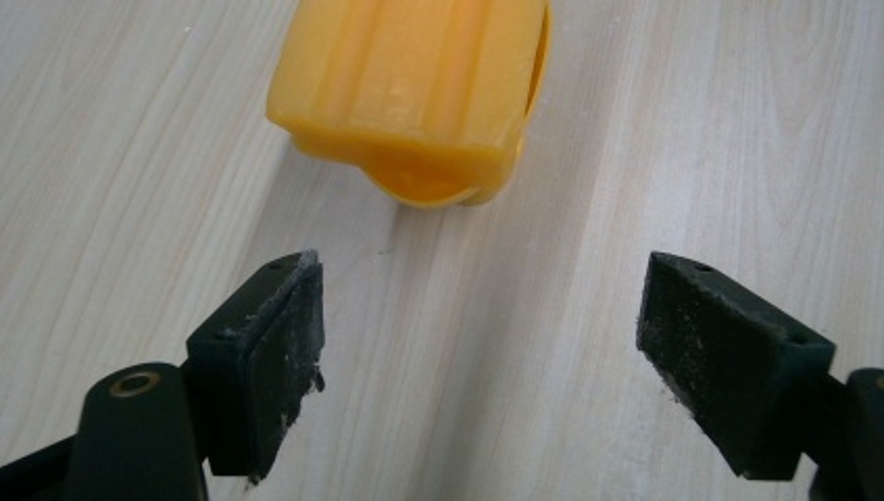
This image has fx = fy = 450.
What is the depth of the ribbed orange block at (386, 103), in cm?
12.0
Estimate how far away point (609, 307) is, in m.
0.188
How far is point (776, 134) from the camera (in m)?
0.198
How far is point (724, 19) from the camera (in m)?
0.213
